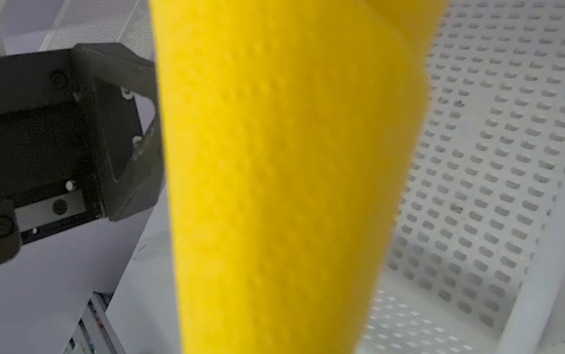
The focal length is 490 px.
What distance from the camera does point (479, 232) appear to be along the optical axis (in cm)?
36.8

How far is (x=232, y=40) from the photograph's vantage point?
47mm

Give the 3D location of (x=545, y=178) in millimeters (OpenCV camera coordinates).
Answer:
(178, -2, 348)

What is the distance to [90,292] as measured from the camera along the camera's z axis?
76.7 centimetres

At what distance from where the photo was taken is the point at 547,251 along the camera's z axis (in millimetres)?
229

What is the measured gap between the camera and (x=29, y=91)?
177mm

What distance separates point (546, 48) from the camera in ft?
1.219

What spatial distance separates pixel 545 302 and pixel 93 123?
203mm

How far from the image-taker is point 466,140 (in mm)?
396

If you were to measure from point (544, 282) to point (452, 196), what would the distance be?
0.549ft

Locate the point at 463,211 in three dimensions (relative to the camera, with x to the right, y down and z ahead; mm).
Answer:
(135, 21, 382)

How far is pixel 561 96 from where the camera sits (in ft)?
1.162

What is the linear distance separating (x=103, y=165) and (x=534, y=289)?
0.191m

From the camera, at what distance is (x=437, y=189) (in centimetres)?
40.1

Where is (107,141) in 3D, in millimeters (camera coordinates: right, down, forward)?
(-67, -14, 183)
